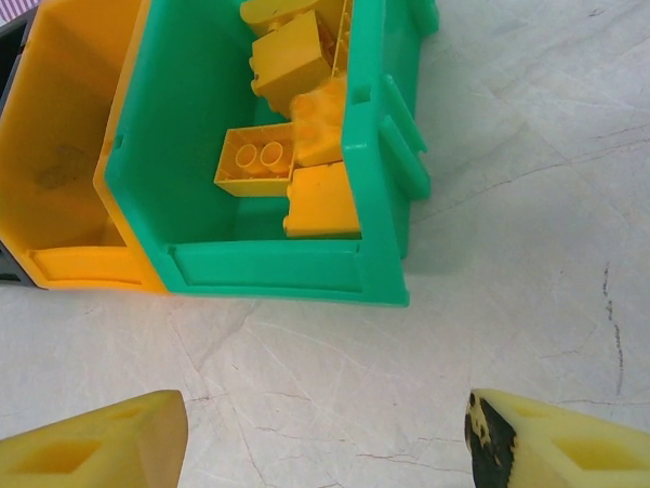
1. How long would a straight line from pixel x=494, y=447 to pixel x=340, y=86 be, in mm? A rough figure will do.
about 155 millimetres
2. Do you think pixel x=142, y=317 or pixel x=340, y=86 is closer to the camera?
pixel x=340, y=86
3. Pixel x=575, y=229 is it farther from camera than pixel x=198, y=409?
no
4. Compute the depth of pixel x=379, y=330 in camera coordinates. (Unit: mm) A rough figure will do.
about 188 millimetres
